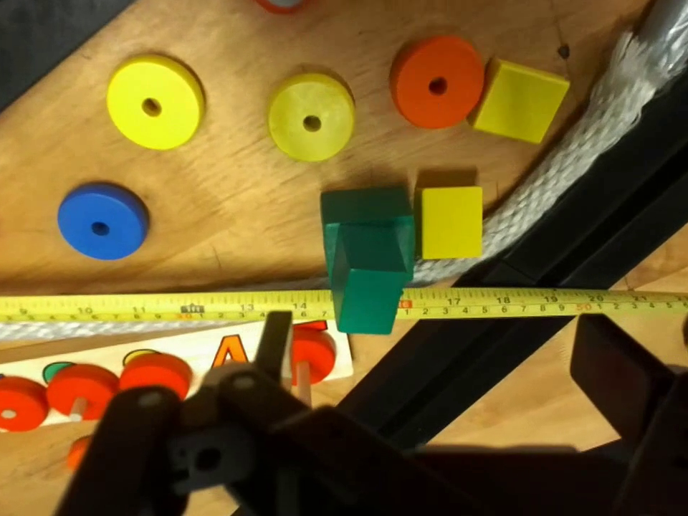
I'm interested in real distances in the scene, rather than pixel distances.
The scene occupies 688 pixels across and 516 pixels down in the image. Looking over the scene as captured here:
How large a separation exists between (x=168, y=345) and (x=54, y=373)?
6.6 cm

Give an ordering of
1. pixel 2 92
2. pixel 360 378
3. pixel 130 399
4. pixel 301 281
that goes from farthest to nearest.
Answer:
1. pixel 360 378
2. pixel 301 281
3. pixel 2 92
4. pixel 130 399

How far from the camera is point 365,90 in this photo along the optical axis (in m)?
0.222

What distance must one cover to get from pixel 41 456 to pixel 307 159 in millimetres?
283

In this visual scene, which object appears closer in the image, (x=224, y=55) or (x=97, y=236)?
(x=224, y=55)

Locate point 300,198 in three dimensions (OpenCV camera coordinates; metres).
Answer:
(-0.021, -0.028, 0.249)

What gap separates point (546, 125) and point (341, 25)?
96 millimetres

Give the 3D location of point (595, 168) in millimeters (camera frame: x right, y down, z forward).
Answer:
(113, -41, 239)

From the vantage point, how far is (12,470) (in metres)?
0.354

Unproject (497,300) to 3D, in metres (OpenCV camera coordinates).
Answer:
(0.076, 0.021, 0.264)

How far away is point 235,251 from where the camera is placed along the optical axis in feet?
0.864

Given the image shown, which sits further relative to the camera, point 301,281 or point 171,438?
point 301,281

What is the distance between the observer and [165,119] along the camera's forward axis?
0.210m

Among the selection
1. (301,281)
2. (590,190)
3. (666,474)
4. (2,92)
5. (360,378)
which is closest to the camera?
(666,474)

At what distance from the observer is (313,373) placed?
0.943 feet

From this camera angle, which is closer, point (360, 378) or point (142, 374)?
point (142, 374)

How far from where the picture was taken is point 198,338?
280 mm

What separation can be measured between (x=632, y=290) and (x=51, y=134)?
30.6 centimetres

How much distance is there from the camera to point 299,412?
3.86 inches

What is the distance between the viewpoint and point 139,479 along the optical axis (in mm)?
85

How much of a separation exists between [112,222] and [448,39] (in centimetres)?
16.3

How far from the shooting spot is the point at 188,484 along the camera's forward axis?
11.2cm

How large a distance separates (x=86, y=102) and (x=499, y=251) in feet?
0.648
